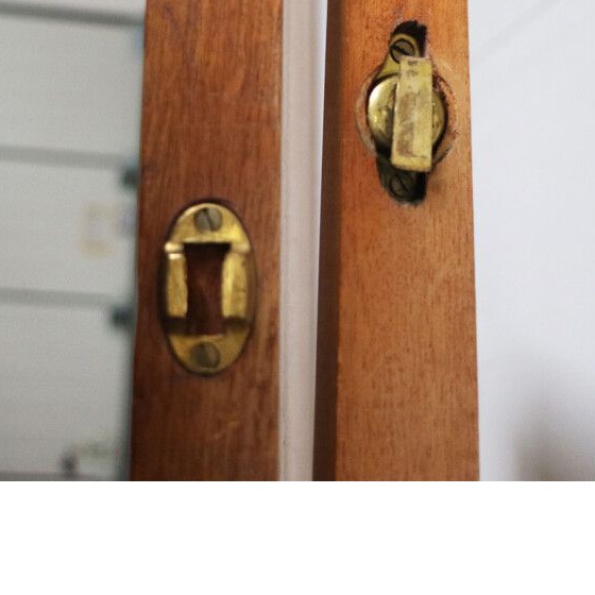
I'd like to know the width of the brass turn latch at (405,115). Best guess: 2.4 centimeters.
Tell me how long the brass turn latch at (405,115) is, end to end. About 5.3 centimeters, I think.
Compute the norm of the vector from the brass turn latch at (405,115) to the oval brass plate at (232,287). It's about 7.1 centimeters.
